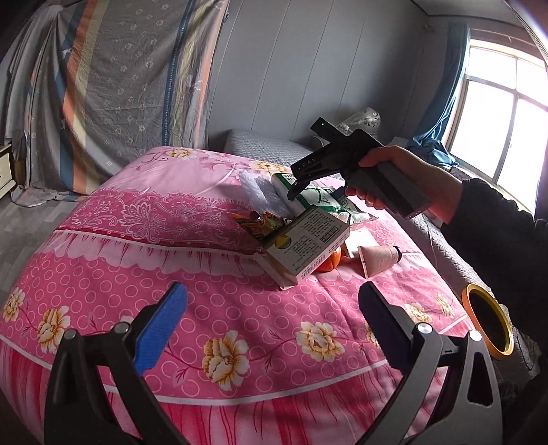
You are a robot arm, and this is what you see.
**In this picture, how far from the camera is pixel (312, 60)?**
5.0 ft, roughly.

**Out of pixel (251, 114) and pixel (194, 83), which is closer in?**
Should be pixel (194, 83).

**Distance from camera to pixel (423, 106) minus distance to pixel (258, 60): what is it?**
About 1.1 ft further away.

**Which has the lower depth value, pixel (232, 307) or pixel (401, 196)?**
Pixel (232, 307) is the nearer one.

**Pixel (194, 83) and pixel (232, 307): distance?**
4.4 ft

